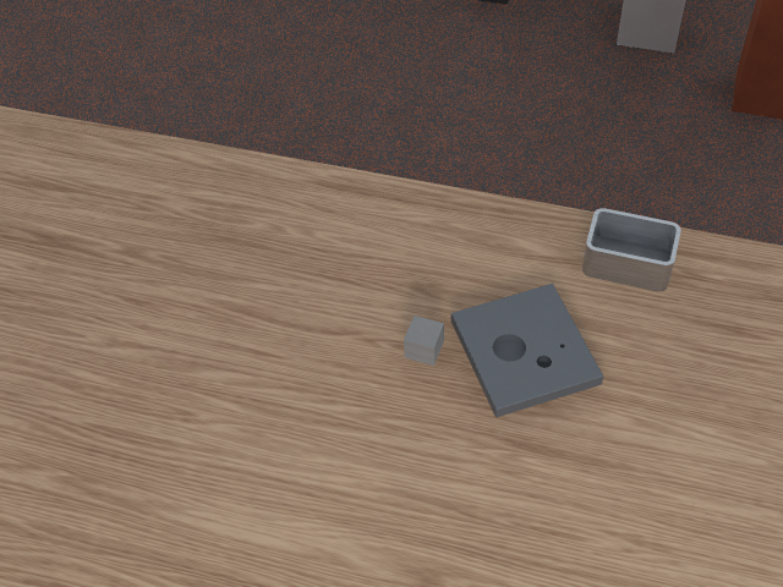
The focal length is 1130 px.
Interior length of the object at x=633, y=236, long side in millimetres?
79
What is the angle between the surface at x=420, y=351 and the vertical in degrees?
1
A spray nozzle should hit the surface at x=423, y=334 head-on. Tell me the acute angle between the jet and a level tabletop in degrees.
90
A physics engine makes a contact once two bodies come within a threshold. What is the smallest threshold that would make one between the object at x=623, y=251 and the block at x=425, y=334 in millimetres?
166
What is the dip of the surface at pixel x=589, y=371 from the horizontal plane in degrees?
0
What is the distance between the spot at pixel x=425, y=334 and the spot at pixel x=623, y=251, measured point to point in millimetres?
239
